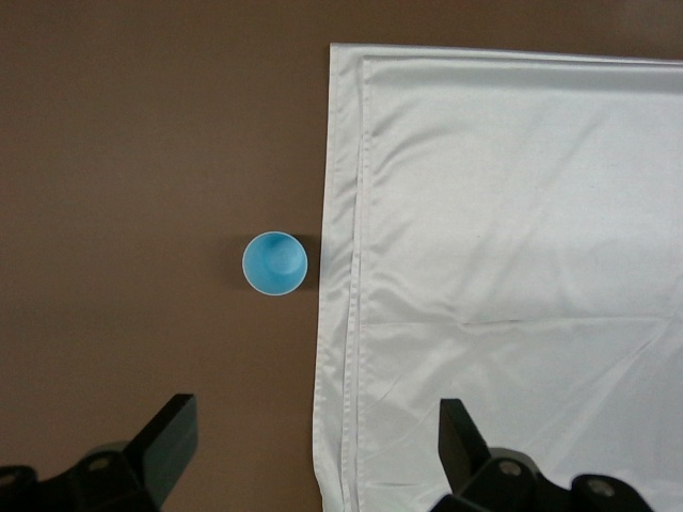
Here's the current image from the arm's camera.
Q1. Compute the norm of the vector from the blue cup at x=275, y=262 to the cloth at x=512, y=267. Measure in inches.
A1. Between the blue cup at x=275, y=262 and the cloth at x=512, y=267, the distance is 13.0 in.

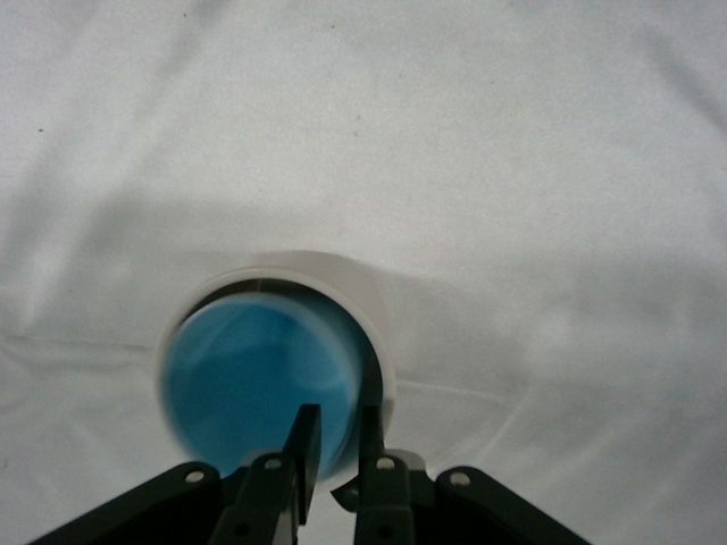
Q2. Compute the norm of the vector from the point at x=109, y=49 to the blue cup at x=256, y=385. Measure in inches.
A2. Between the point at x=109, y=49 and the blue cup at x=256, y=385, the distance is 7.8 in.

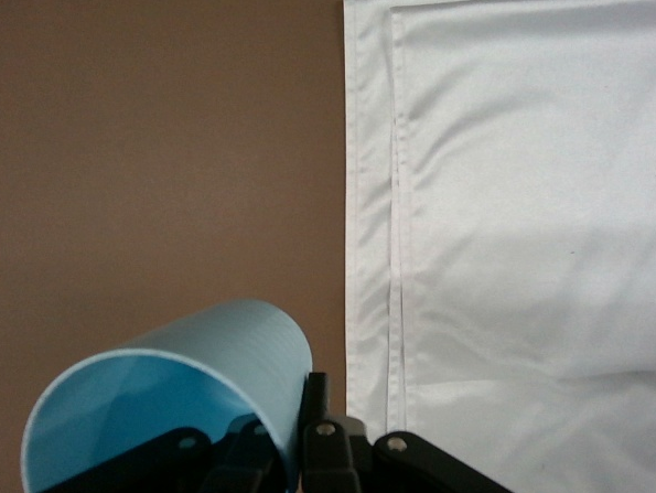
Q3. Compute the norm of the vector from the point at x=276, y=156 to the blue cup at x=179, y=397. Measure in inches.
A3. Between the point at x=276, y=156 and the blue cup at x=179, y=397, the distance is 11.1 in.

